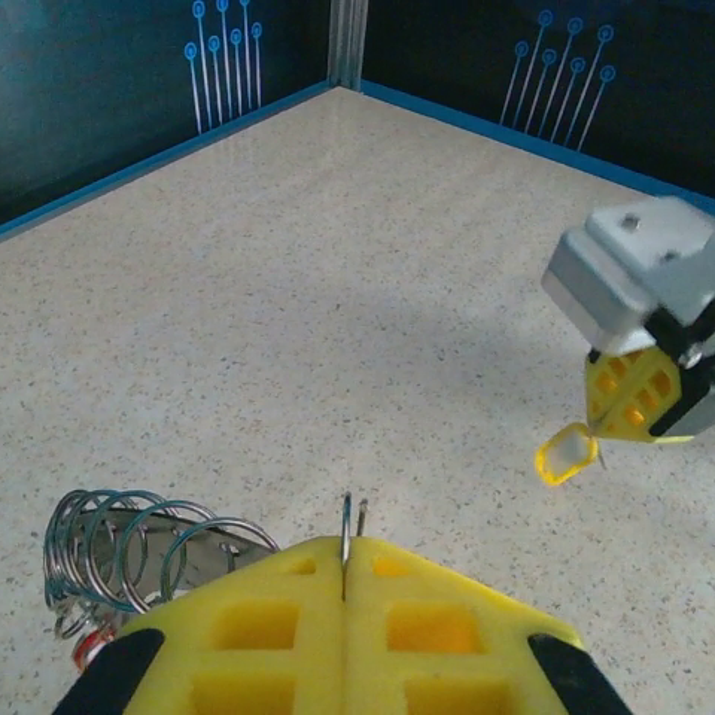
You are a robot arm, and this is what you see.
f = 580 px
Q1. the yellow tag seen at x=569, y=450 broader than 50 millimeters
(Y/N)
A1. N

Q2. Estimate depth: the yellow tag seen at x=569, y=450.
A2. 297 millimeters

